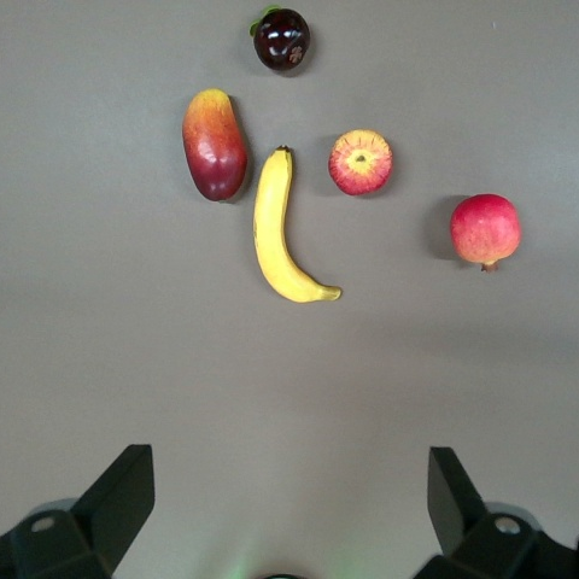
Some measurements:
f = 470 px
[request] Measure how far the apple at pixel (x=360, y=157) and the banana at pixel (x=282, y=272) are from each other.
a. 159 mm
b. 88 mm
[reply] a. 159 mm
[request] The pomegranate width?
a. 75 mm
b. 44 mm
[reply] a. 75 mm
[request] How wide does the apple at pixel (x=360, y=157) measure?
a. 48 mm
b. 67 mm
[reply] b. 67 mm
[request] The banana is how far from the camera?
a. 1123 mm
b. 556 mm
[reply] b. 556 mm
